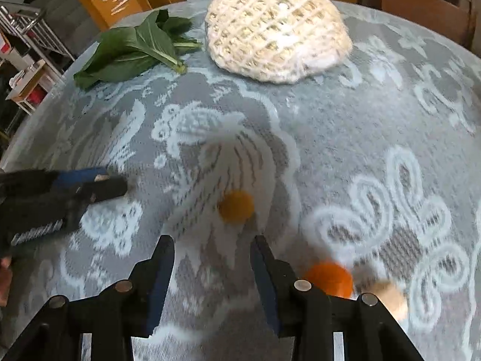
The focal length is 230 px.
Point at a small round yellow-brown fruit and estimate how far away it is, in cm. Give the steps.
Location: (236, 208)
Opposite edges: (217, 206), (254, 206)
Size in the image = 254 - 217 = 37 px
Actual size ≈ 2.6 cm
Distance from the camera = focal length * actual size / size in the image = 230 * 2.6 / 37 = 16.2 cm
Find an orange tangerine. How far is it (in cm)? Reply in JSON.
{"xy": [330, 279], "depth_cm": 10.6}
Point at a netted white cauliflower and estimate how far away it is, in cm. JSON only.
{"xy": [277, 20], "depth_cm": 16.4}
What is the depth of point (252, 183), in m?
0.182
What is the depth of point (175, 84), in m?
0.267
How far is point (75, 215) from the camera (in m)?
0.150
